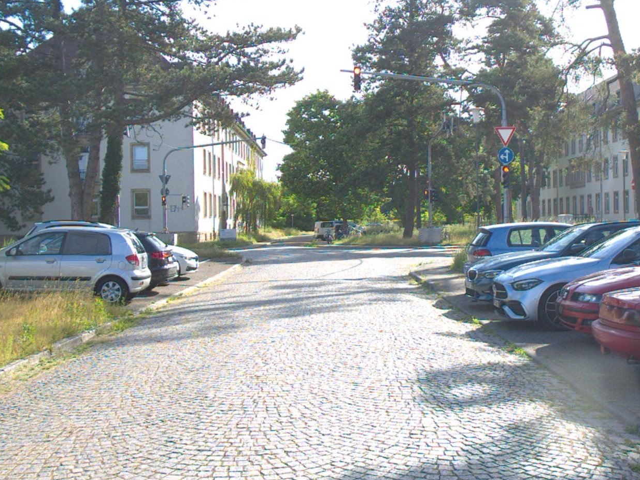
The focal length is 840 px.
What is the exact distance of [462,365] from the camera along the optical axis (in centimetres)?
925

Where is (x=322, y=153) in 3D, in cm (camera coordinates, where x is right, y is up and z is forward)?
(22, 704, 7171)

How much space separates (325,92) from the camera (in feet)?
247

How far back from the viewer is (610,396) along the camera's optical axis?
761 cm

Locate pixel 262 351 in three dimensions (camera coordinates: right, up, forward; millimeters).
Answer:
(-689, -1284, 10227)

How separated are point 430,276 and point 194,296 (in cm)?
694

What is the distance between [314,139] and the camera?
76873 mm

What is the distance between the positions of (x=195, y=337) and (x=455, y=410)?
18.9 feet

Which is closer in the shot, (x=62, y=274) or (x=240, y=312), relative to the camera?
(x=240, y=312)

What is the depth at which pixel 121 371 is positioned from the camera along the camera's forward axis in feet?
30.4

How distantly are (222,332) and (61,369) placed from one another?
2.90 m

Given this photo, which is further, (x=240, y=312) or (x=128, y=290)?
(x=128, y=290)

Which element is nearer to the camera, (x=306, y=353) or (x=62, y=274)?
(x=306, y=353)

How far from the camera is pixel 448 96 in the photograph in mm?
54706

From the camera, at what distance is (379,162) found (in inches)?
2499

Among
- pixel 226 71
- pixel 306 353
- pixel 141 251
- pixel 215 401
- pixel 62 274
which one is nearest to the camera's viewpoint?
pixel 215 401

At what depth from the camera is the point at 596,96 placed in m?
36.3

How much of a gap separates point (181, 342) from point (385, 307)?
535 centimetres

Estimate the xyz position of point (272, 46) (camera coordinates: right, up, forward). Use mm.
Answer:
(-2175, 8576, 38787)

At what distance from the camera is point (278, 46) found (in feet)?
128

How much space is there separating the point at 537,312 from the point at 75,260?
30.4 ft

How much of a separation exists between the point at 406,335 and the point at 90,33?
2634 centimetres

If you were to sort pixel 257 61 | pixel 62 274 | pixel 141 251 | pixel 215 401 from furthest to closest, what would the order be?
1. pixel 257 61
2. pixel 141 251
3. pixel 62 274
4. pixel 215 401
